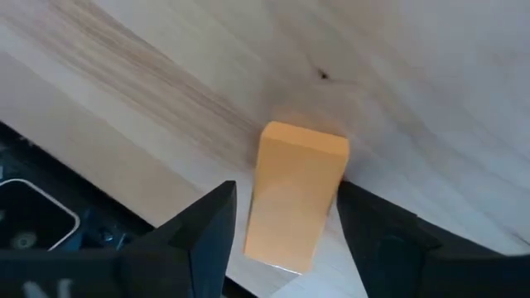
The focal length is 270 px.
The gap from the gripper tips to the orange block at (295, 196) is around 1.0 cm.
